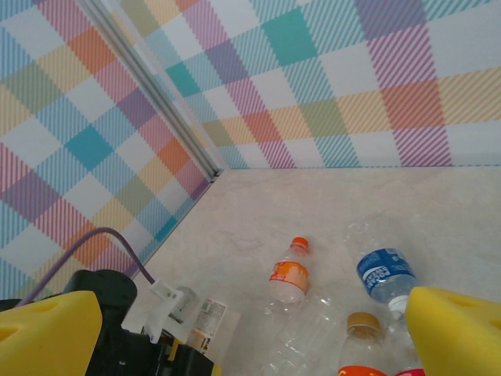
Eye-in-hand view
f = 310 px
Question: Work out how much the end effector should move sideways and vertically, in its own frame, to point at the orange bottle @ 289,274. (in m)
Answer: 0.063 m to the right, 0.259 m down

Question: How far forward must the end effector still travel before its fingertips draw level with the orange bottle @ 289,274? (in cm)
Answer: 30.4 cm

